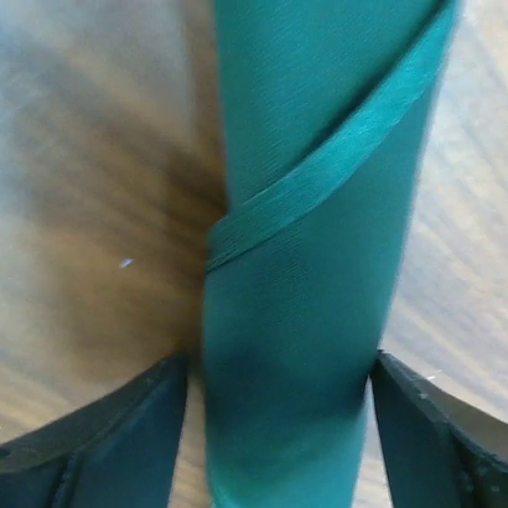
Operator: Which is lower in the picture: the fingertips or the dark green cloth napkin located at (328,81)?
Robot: the fingertips
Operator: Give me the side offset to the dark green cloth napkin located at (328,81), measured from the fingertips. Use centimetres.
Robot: 1.1 cm to the right
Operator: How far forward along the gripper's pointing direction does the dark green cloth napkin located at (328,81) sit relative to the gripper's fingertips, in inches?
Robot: 0.5 in
